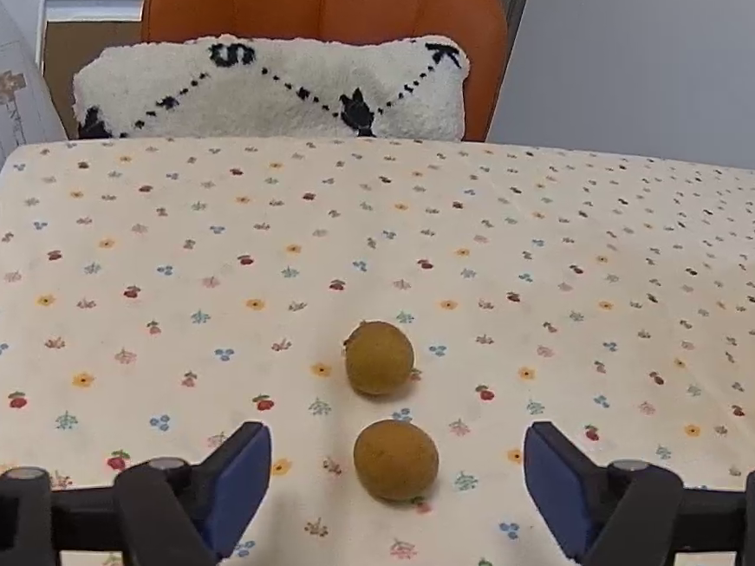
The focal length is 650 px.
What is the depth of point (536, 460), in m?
0.132
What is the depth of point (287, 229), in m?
0.321
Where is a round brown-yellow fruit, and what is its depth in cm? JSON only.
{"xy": [397, 459], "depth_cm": 19.4}
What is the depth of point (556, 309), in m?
0.313
